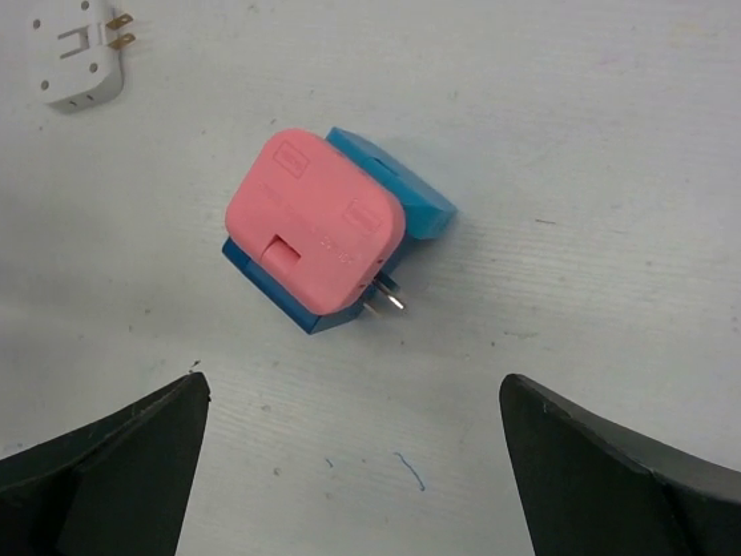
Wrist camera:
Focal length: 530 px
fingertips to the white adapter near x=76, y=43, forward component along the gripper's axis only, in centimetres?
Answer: 25 cm
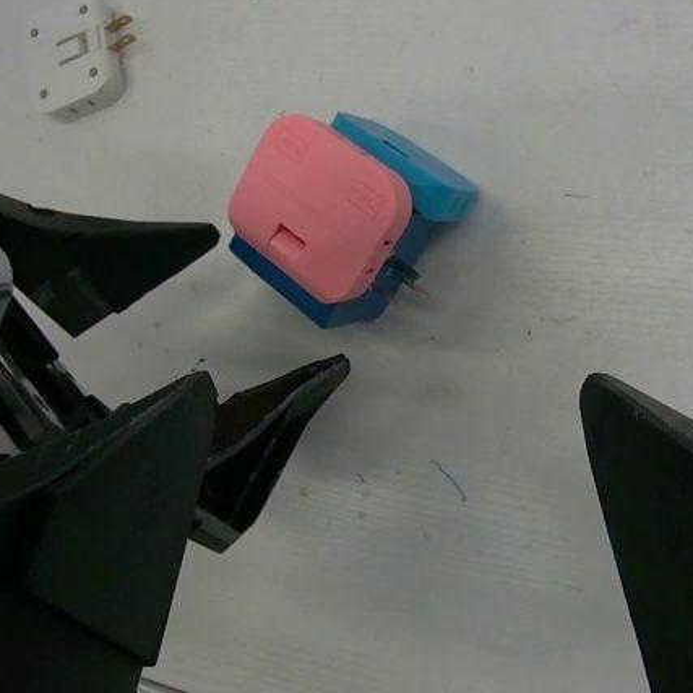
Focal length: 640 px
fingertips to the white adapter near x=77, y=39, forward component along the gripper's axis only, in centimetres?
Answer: 27 cm
